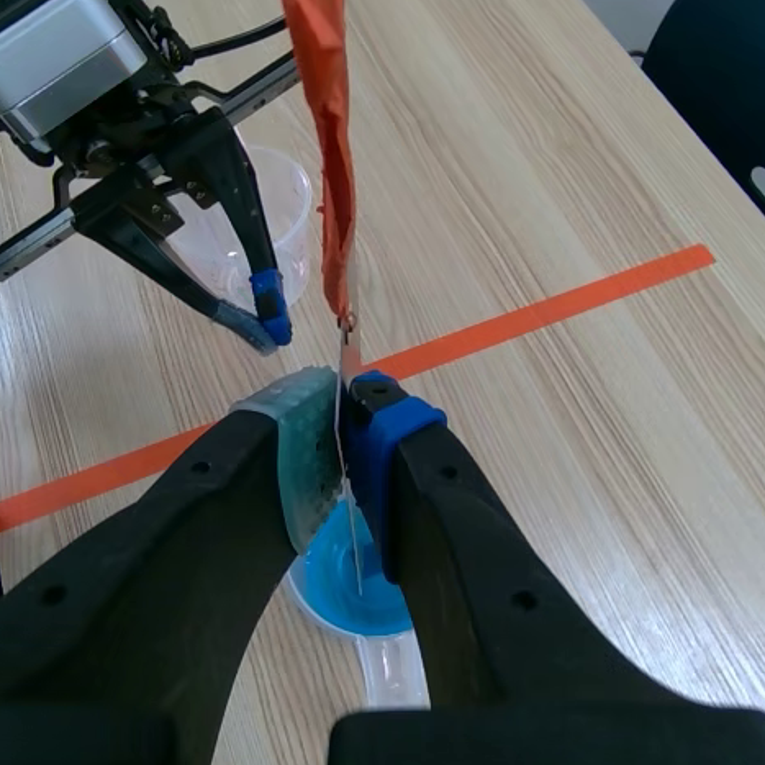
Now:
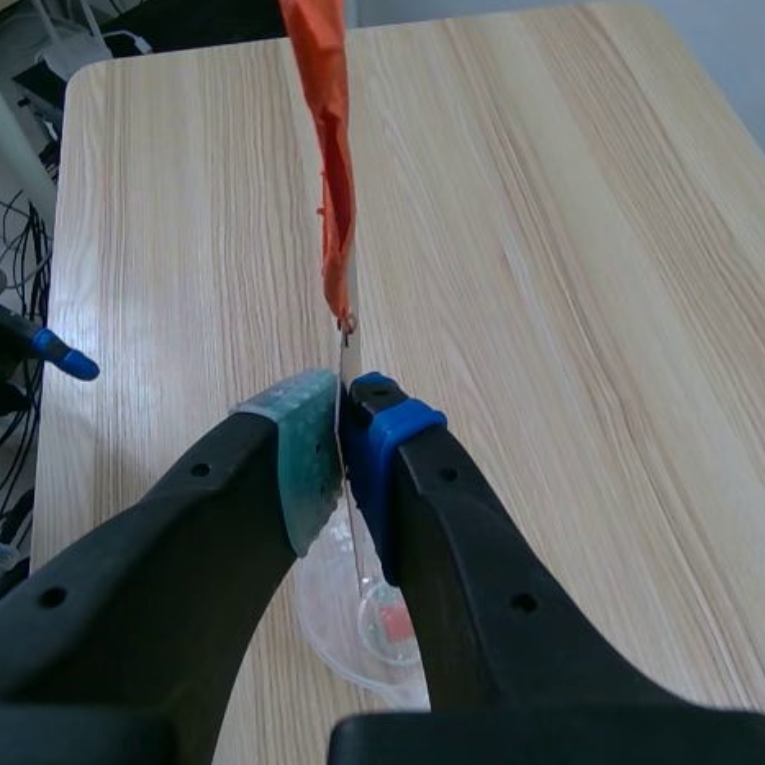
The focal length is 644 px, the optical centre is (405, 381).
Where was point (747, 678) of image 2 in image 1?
[524, 285]
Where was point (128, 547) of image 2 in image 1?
on the gripper
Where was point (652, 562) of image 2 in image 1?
[451, 225]
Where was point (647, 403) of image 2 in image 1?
[441, 125]
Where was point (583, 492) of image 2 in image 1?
[396, 189]
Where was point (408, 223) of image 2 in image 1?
[235, 24]
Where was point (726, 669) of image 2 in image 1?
[509, 281]
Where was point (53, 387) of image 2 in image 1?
out of view
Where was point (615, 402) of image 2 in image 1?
[416, 127]
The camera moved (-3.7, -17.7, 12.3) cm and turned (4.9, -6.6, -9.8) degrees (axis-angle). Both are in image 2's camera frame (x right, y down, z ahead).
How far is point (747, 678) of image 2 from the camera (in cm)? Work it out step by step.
Match in image 1: (524, 285)
Lens distortion: small
Without the rotation = (524, 285) rotated by (-4.9, 6.6, 9.8) degrees = (612, 367)
Disparity in y = 367 - 678 = -311 px
Pixels from centre = 367 - 381 = -14 px
Depth = (focal length · move down - pixels from centre · move ahead) / disparity = (644 · (-17.7) - (-14) · 12.3) / (-311) = (-11398.8 - (-172.2)) / (-311) = -11226.6 / (-311) = 36.1 cm
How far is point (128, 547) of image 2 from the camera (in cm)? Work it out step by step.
Match in image 1: it moves with the camera, so can't triangulate
Depth ≈ 7.1 cm
